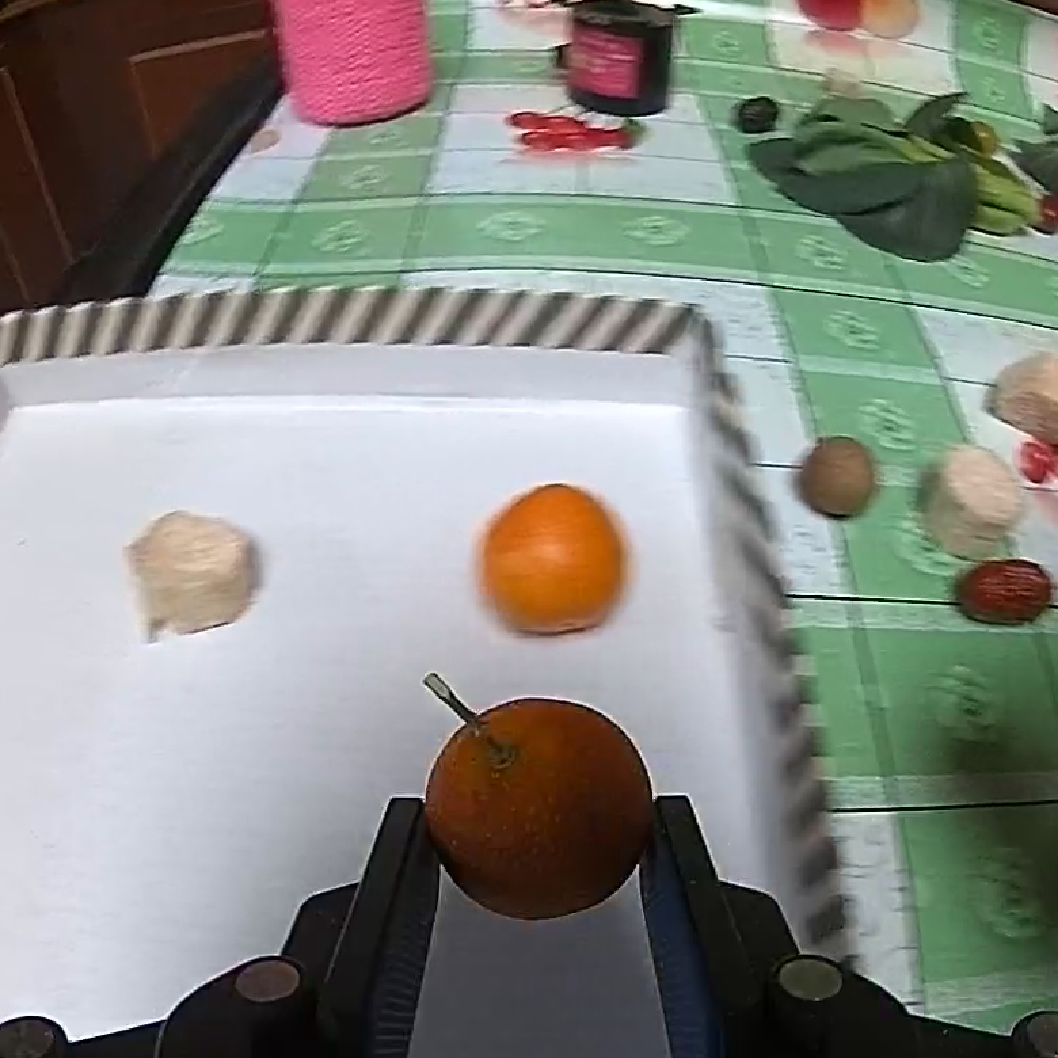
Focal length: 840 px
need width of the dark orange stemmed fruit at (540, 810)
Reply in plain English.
3.0 centimetres
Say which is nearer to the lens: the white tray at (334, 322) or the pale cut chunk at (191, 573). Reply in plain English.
The pale cut chunk is nearer the lens.
